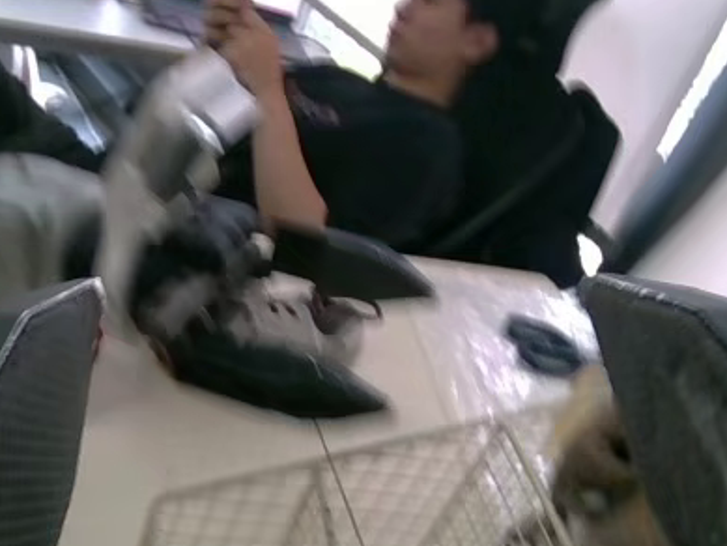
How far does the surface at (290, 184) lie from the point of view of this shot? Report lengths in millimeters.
It's roughly 948 mm from the lens.
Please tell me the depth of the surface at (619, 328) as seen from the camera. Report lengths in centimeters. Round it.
Close to 10 cm.
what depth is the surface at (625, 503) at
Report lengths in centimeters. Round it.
The camera is 25 cm from the surface at (625, 503).
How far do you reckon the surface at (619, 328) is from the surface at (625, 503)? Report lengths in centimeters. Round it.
About 18 cm apart.
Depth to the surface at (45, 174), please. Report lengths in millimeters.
That's 312 mm.
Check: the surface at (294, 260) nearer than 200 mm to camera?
no
